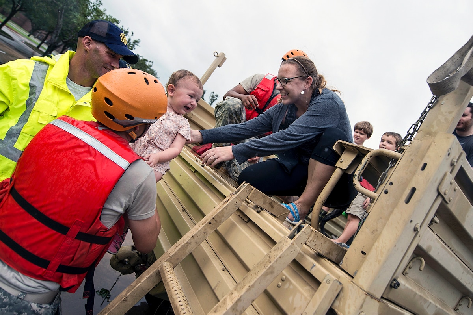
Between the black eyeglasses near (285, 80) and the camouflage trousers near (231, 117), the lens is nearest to the black eyeglasses.
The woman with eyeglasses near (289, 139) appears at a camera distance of 62.5 inches.
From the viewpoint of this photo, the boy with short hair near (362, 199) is 77.9 inches away.
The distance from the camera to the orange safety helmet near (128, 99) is 39.3 inches.
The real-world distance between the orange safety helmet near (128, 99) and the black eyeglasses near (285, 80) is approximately 34.5 inches.
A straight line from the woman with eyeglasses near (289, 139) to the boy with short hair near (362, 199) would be 27.4 inches long.
